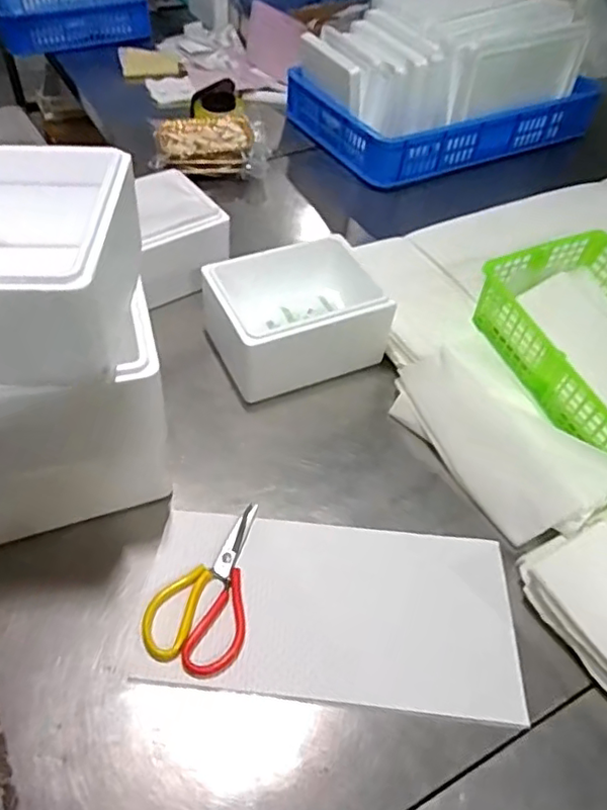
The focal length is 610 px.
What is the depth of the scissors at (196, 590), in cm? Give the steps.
Edges: (239, 515), (223, 672)
Physical span across the line of sight ≈ 17.8 cm
Span in pixels = √((239 − 223)² + (672 − 515)²) = 158 px
Distance from the camera = focal length × physical span / span in pixels = 610 × 17.8 / 158 = 68.7 cm
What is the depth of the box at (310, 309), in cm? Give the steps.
Edges: (210, 341), (381, 287)
Physical span across the line of sight ≈ 26.1 cm
Span in pixels = √((381 − 210)² + (341 − 287)²) = 179 px
Distance from the camera = focal length × physical span / span in pixels = 610 × 26.1 / 179 = 88.9 cm
